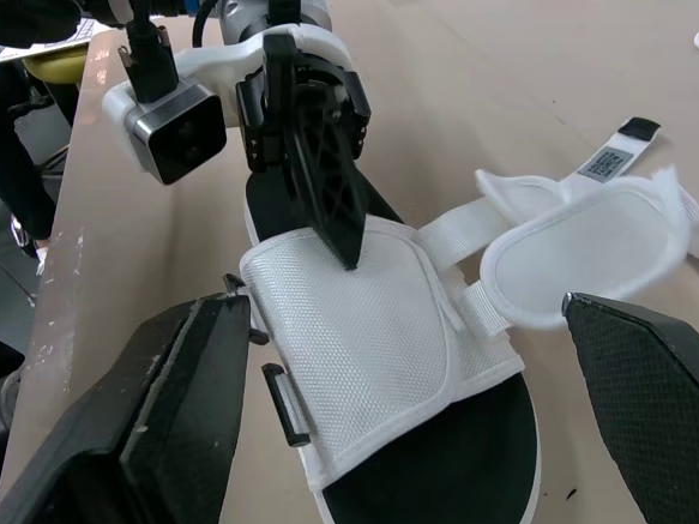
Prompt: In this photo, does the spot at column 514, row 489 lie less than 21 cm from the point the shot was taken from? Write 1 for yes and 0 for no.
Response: 1

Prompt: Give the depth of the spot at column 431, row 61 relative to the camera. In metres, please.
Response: 0.432 m

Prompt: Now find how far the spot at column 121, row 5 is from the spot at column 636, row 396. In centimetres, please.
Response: 30.1 cm

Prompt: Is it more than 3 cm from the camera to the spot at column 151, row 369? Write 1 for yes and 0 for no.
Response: 1

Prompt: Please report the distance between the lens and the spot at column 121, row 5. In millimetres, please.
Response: 258 mm

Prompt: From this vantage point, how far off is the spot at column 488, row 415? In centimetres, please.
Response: 17.9 cm

